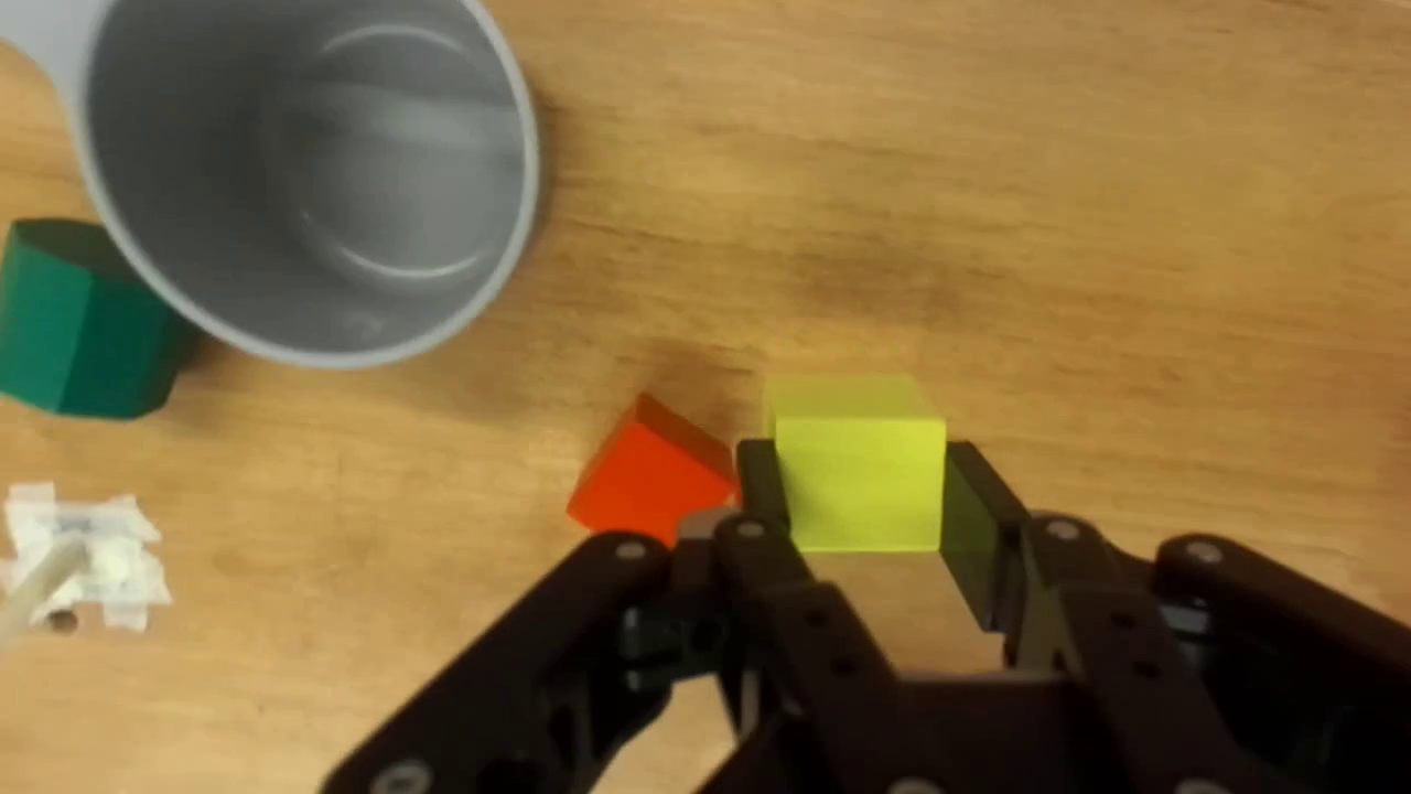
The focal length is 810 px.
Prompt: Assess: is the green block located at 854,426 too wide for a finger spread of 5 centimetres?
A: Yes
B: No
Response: B

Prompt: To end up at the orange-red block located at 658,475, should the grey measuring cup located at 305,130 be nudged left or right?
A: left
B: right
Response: B

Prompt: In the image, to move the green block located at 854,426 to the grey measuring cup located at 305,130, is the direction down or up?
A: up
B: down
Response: A

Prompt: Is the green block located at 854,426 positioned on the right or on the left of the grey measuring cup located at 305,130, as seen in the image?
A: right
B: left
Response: A

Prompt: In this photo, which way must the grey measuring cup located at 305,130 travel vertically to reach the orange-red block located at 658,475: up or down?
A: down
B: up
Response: A

